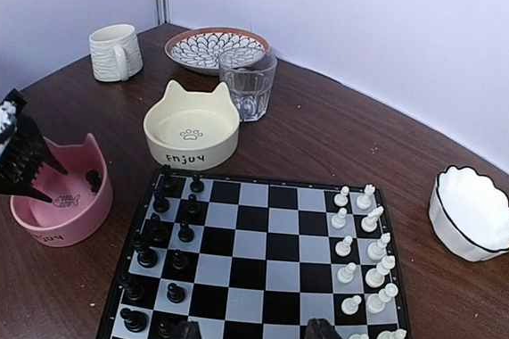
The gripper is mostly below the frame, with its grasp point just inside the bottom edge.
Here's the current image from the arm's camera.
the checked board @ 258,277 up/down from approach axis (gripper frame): down 4.2 in
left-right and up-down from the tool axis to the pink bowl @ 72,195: left 8.5 in, down 2.6 in
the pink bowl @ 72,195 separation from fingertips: 12.4 in
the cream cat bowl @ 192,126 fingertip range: 14.2 in
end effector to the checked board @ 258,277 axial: 5.6 in
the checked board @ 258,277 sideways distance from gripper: right 0.3 in
